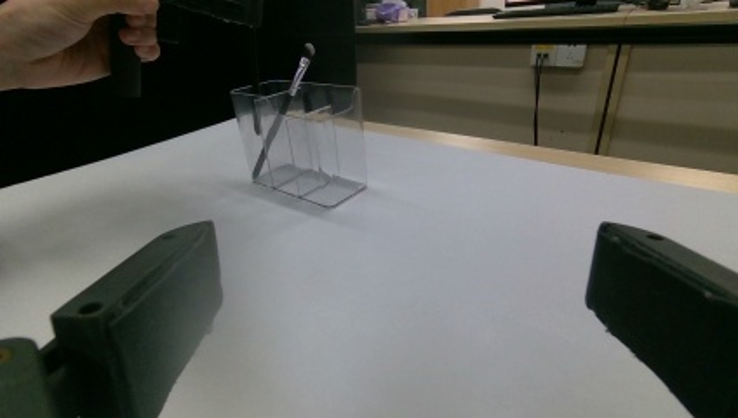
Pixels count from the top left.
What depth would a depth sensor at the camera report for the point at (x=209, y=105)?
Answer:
97.7 cm
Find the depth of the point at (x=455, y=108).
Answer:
157.7 cm
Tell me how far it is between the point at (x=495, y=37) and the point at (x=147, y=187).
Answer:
95.6 cm
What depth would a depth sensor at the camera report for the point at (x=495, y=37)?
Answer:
103.1 cm
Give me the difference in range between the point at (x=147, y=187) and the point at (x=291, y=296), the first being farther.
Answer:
18.5 cm
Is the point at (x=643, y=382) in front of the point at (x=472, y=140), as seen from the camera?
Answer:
Yes
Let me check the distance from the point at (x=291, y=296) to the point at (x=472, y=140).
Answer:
39.2 cm
